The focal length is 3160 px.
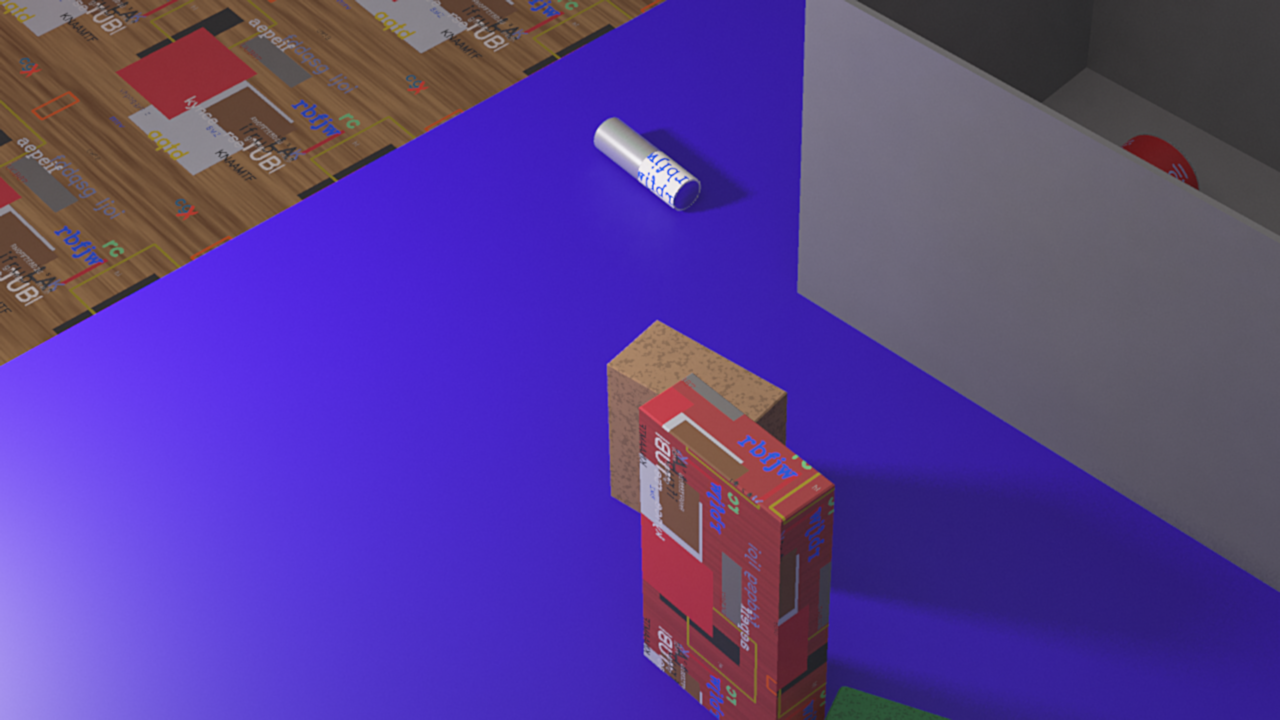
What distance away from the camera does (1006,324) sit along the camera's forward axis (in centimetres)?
162.7

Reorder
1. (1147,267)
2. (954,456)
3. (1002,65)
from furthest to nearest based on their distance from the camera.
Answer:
(1002,65) → (954,456) → (1147,267)

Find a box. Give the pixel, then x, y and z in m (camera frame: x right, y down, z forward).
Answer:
(733, 558), at (0.043, 0.091, 1.441)

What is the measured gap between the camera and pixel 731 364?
156.8cm

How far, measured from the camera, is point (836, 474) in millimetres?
1649

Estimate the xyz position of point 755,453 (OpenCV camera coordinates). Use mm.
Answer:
(52, 42, 1417)

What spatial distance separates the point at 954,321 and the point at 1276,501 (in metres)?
0.202

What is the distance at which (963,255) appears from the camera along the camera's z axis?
1.621m

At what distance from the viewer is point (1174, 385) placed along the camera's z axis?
1.558 meters

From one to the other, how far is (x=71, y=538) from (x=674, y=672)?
325 mm

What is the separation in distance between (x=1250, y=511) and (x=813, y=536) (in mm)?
273

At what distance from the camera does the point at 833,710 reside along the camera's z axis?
58.86 inches

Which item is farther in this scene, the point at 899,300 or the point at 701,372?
the point at 899,300

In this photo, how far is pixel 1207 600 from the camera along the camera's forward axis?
1.586 metres

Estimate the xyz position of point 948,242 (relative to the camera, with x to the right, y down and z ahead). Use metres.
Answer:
(0.159, -0.060, 1.624)

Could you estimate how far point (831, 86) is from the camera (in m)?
1.621

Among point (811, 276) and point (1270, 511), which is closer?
point (1270, 511)

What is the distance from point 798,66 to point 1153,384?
0.395 meters
